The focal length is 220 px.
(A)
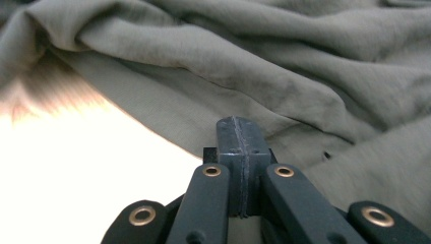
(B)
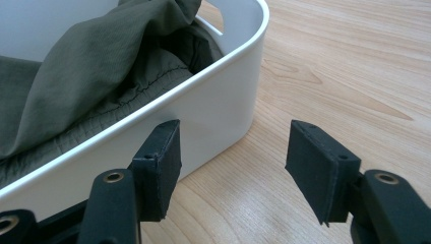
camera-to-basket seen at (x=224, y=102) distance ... 112 millimeters
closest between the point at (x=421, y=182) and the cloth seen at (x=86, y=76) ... The point at (x=421, y=182)
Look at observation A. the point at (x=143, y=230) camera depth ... 50 millimeters
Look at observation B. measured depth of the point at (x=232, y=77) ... 98 millimeters
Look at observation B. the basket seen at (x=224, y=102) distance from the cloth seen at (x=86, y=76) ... 130 millimeters
